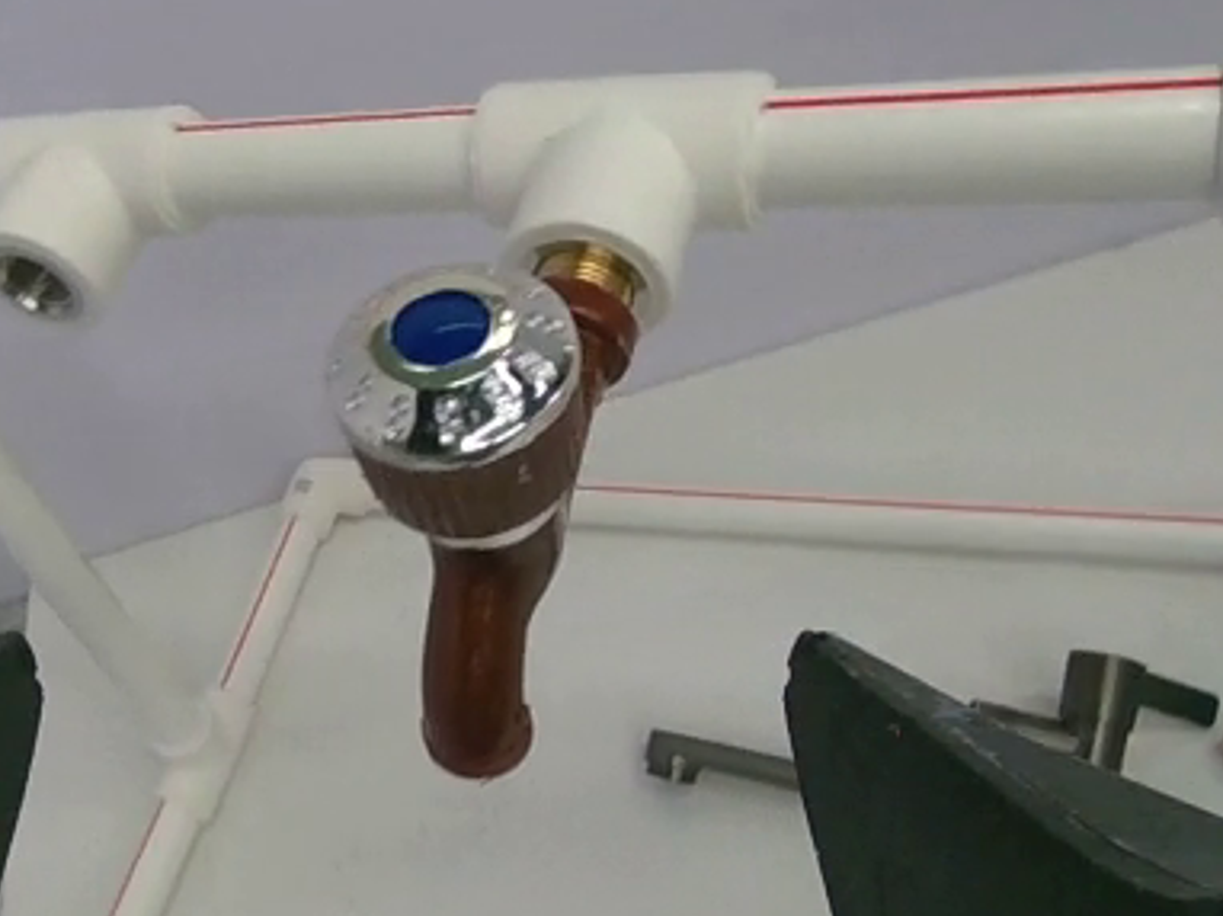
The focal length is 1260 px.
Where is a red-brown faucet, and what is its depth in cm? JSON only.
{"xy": [469, 373], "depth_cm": 18.4}
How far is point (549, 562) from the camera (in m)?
0.220
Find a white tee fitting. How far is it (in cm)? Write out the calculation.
Location: (625, 164)
Edge pixels: (478, 200), (753, 200)
Apparent size = 753 - 478 = 275 px
Physical size ~ 6.3 cm
Depth = focal length * physical size / apparent size = 1260 * 6.3 / 275 = 28.9 cm
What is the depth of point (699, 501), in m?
0.681
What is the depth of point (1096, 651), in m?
0.531
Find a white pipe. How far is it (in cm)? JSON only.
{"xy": [171, 709], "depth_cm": 62.0}
